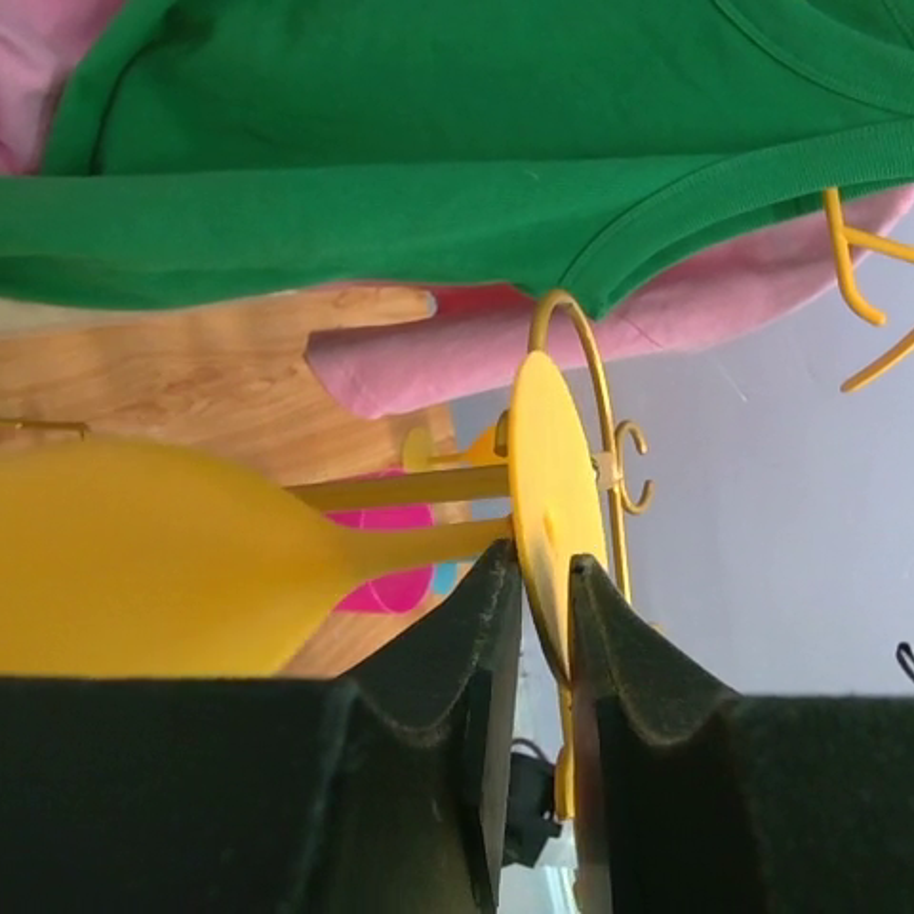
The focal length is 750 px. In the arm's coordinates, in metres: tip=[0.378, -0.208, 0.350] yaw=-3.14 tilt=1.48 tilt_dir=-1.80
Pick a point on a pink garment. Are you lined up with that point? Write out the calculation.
Pink garment: at (755, 277)
Spot straight below the gripper: (541, 556)
Gap right in the image ≈ 0.177 m
Gap up in the image ≈ 0.200 m
Image right, in the arm's axes = (cos(yaw), sin(yaw)) = (cos(-3.14), sin(-3.14)) = (-1.000, -0.002)
Image up, in the arm's axes = (-sin(yaw), cos(yaw)) = (0.002, -1.000)
Move = gap right × image right + gap up × image up = 0.177 × (-1.000, -0.002) + 0.200 × (0.002, -1.000) = (-0.177, -0.200) m
New position = tip + move = (0.378, -0.208) + (-0.177, -0.200) = (0.201, -0.408) m
Length of the move = √((-0.177)² + (-0.200)²) = 0.267 m
Lined up (within 0.02 m)? 0.267 ≥ 0.02, so no
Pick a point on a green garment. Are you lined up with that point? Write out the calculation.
Green garment: at (248, 147)
Spot straight below the gripper: (541, 556)
Gap right in the image ≈ 0.057 m (as if seen from straight overhead; perspective puts the point's pixel left of the landing spot)
Gap up in the image ≈ 0.262 m
Image right, in the arm's axes = (cos(yaw), sin(yaw)) = (cos(-3.14), sin(-3.14)) = (-1.000, -0.002)
Image up, in the arm's axes = (-sin(yaw), cos(yaw)) = (0.002, -1.000)
Move = gap right × image right + gap up × image up = 0.057 × (-1.000, -0.002) + 0.262 × (0.002, -1.000) = (-0.056, -0.262) m
New position = tip + move = (0.378, -0.208) + (-0.056, -0.262) = (0.322, -0.470) m
Length of the move = √((-0.056)² + (-0.262)²) = 0.268 m
Lined up (within 0.02 m)? 0.268 ≥ 0.02, so no
